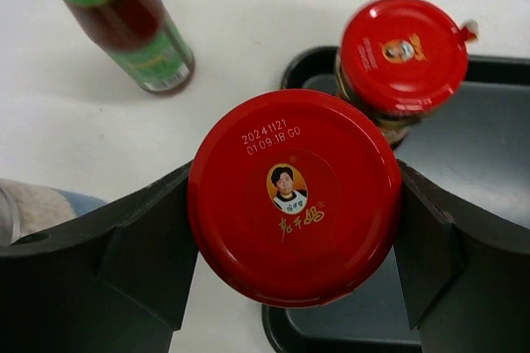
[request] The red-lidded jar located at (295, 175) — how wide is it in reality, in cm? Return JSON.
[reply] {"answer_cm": 6.4}
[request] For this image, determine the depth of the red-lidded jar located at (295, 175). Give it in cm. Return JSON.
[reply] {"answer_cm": 11.7}
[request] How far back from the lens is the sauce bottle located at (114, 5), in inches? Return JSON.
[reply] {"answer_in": 8.6}
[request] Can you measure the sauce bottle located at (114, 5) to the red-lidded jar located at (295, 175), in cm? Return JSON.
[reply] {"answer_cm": 16.8}
